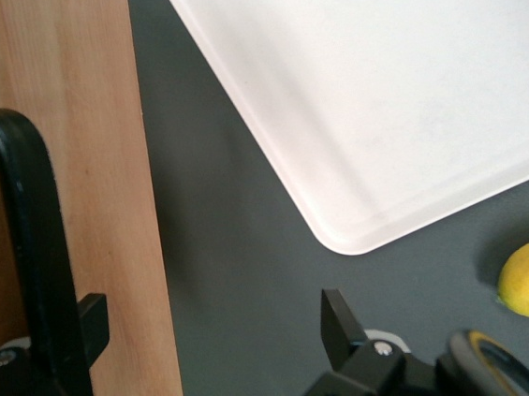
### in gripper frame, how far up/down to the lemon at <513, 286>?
0.04 meters down

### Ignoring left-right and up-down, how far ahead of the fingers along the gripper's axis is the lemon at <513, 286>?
0.10 meters

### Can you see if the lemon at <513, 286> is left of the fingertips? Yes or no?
no

